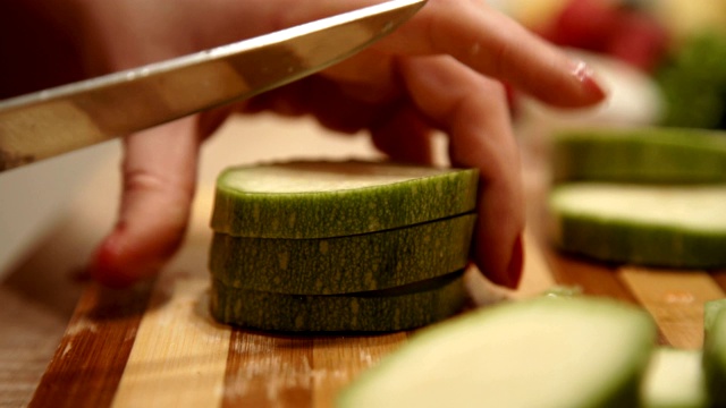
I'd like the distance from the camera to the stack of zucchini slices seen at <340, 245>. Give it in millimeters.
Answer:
About 289 mm.
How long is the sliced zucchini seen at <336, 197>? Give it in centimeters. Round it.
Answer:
I'd say 6 cm.
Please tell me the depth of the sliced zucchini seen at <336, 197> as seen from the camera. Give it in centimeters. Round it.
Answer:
Depth: 29 cm.
